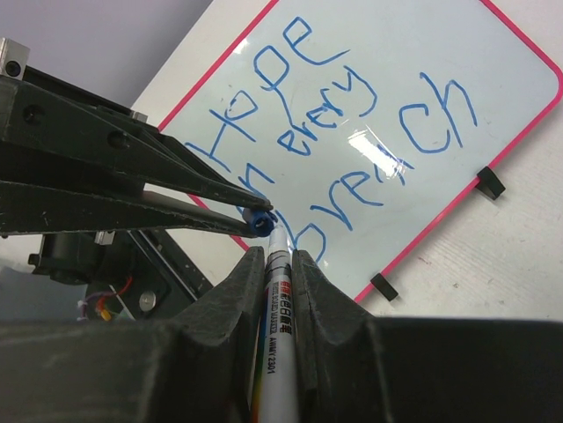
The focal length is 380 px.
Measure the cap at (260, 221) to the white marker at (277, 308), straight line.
9.4 centimeters
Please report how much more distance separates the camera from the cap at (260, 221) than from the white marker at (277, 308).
9.1 centimeters
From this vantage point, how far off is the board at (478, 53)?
37.4 centimeters
